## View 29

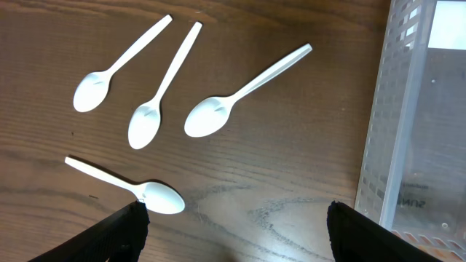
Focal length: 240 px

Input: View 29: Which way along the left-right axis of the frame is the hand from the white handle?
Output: right
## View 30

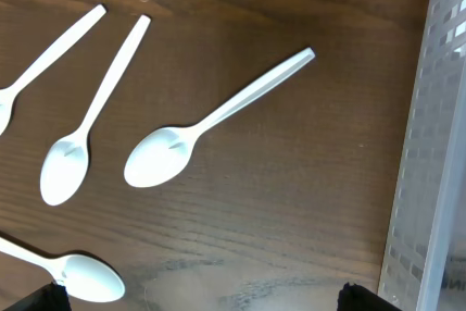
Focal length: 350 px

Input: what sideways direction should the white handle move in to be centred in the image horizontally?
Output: right
